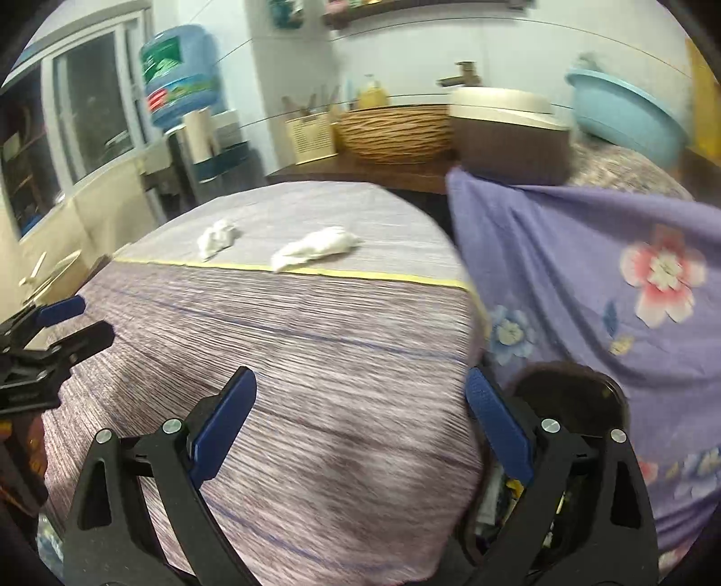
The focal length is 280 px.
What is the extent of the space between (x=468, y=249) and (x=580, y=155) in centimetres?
35.5

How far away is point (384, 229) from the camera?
36.4 cm

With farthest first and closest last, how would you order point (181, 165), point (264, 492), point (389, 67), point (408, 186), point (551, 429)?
point (389, 67), point (181, 165), point (408, 186), point (264, 492), point (551, 429)

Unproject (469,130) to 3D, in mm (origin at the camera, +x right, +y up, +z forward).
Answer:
(198, 295, 417)

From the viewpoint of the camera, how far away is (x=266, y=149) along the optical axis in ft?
2.651

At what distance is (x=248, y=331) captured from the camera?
0.816 feet

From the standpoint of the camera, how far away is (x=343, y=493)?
13.2cm

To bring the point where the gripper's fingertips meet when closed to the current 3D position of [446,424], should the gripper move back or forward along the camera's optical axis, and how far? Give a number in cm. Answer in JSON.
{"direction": "forward", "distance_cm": 3.0}

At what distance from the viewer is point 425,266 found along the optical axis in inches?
11.40

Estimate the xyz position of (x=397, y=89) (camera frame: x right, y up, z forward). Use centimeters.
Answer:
(13.4, 74.1, 81.8)

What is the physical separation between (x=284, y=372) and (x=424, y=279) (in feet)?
0.524

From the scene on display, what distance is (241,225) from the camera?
1.487 ft

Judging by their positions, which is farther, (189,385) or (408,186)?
(408,186)

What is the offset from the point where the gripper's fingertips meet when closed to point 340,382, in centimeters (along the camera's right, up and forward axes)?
(-1.6, -3.0, 6.6)

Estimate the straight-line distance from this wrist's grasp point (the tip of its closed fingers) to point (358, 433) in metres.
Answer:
0.065

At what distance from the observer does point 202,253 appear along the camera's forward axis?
378 millimetres

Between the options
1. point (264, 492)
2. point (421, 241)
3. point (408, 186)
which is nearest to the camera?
point (264, 492)

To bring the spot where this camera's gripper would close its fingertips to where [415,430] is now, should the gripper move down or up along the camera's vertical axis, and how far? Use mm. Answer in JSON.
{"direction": "down", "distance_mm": 52}

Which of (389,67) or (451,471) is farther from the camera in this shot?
(389,67)

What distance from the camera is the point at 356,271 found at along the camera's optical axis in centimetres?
30.0

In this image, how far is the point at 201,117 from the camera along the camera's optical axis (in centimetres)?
58.7

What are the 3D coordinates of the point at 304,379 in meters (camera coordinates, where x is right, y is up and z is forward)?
(-0.043, -0.067, 0.201)

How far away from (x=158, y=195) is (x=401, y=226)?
104.4 cm

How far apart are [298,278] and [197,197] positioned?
0.713 m

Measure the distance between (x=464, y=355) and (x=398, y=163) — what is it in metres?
0.542

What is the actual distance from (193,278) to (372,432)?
32.5 centimetres

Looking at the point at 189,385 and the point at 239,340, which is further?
the point at 239,340
